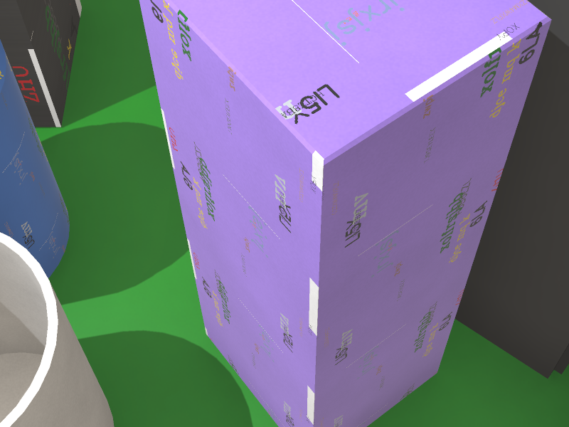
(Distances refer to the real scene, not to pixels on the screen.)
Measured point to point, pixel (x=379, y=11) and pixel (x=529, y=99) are 79 millimetres apart.
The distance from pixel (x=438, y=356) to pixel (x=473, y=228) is 98 millimetres.
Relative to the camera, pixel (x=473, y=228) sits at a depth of 276 millimetres.
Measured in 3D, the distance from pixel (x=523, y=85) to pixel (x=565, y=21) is 29 millimetres.
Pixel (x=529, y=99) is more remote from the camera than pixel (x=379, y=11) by 61 millimetres.
